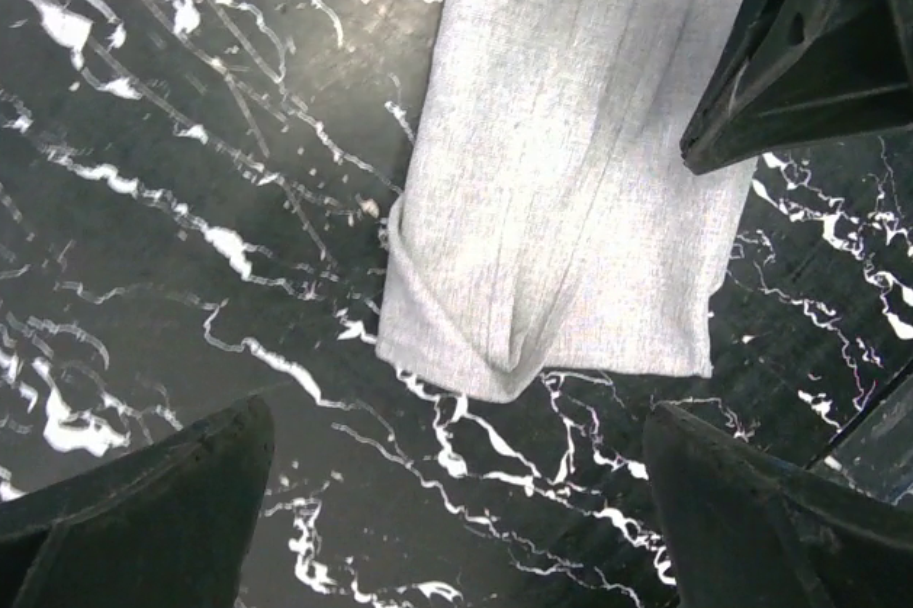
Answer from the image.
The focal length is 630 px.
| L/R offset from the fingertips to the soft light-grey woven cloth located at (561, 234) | Right: 4.9 cm. |
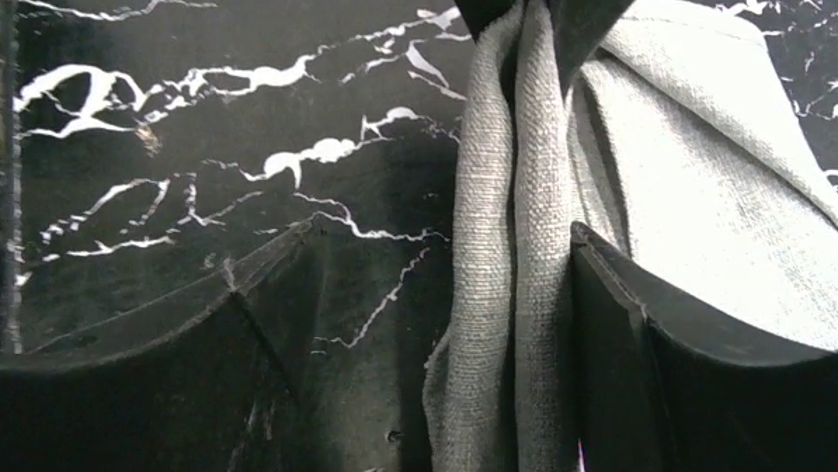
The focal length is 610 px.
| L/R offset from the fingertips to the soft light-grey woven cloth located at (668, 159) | Right: 7.4 cm. |
